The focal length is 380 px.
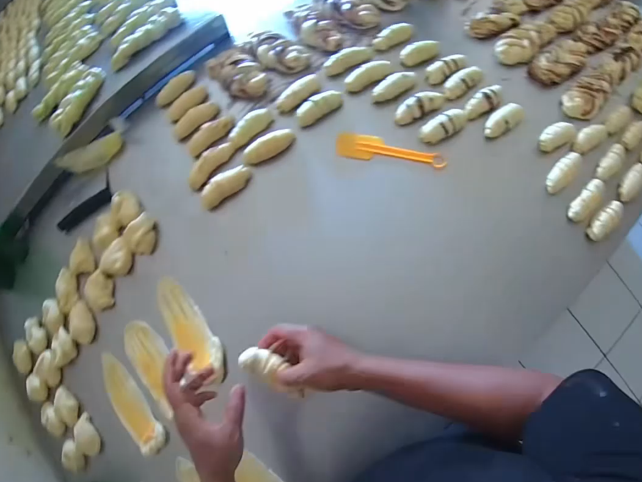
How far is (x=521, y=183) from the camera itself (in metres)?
0.58

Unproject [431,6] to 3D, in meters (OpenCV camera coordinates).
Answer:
(0.242, -0.587, 0.771)

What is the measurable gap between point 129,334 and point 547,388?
665mm

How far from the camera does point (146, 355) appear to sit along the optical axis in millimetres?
598

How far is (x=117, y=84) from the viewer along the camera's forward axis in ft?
2.33

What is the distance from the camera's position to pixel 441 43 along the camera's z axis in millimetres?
737

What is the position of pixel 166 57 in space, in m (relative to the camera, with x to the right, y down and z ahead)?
(-0.382, -0.418, 0.750)

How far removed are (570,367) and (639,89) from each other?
1163mm

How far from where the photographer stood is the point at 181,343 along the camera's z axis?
599 mm

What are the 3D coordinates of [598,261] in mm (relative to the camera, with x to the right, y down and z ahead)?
(494, 35, 541)

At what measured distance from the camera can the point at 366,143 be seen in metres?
0.64

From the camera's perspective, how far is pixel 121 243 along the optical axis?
2.126 ft

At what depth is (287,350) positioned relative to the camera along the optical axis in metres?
0.51

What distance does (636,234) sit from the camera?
4.066 feet
